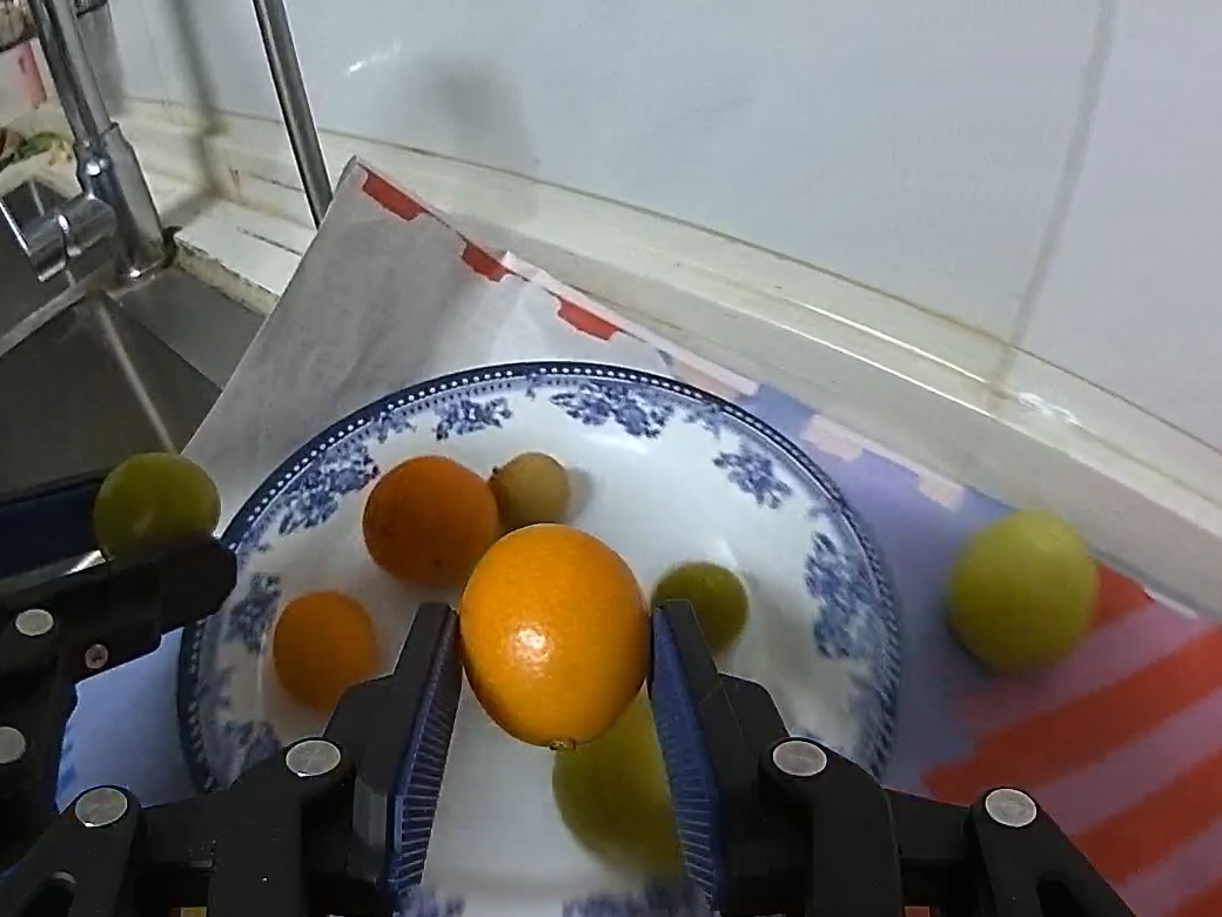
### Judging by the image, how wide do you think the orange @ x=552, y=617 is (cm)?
about 3.0 cm

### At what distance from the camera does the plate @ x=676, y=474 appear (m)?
about 0.245 m

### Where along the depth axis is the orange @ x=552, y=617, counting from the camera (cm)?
about 10.9 cm

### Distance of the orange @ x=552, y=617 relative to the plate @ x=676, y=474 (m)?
about 0.143 m

